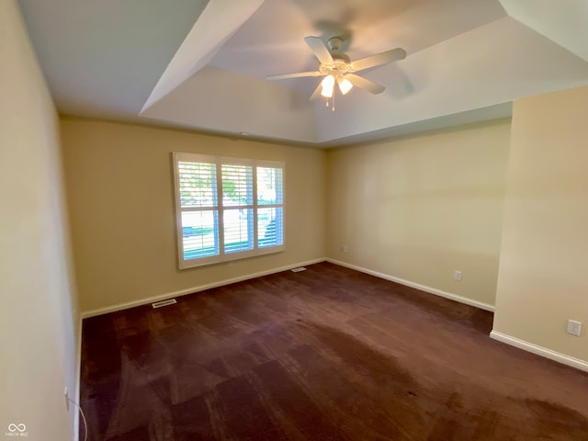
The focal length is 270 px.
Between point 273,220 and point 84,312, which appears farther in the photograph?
point 273,220

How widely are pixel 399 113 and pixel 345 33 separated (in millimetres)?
1199

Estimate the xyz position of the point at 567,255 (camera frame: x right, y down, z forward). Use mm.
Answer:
(2314, 299, 2248)

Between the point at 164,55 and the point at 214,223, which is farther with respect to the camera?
the point at 214,223

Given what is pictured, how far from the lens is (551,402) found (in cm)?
188

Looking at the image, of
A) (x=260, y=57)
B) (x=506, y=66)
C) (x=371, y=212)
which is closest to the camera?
(x=506, y=66)

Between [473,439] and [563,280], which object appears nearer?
[473,439]

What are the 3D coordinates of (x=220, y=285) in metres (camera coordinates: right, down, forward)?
(-1.14, 1.00, 4.09)

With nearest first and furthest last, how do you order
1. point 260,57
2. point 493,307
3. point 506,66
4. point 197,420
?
point 197,420, point 506,66, point 260,57, point 493,307

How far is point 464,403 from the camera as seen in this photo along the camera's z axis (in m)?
1.87

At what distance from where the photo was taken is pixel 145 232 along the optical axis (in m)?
3.42

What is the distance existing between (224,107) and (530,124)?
3156 mm

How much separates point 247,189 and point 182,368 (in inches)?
104

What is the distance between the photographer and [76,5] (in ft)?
3.66

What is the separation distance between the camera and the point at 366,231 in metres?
4.67

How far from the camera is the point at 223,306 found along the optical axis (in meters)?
3.39

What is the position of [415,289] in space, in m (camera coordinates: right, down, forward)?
(1.81, 1.03, 3.95)

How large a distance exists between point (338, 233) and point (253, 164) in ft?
7.02

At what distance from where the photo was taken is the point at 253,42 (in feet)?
8.04

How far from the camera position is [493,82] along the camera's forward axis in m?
2.41

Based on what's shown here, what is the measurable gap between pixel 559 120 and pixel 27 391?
11.8 ft

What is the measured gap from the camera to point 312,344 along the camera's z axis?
101 inches

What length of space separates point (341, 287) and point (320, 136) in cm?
241
